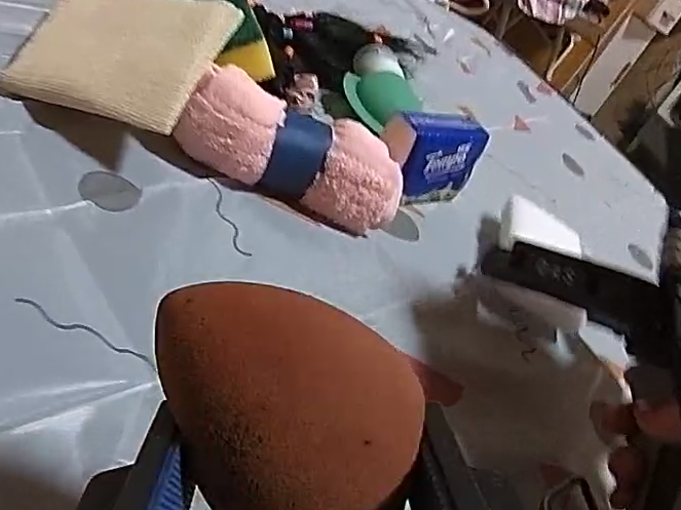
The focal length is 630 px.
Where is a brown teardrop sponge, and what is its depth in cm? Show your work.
Pixel: (298, 410)
Edge pixels: (168, 402), (412, 469)
Apparent size = √((412 − 168)² + (469 − 402)²) = 253 px
Actual size ≈ 4.2 cm
Depth = focal length × actual size / apparent size = 630 × 4.2 / 253 = 10.5 cm
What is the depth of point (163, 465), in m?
0.09
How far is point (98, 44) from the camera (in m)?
0.30
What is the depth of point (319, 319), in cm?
10.9
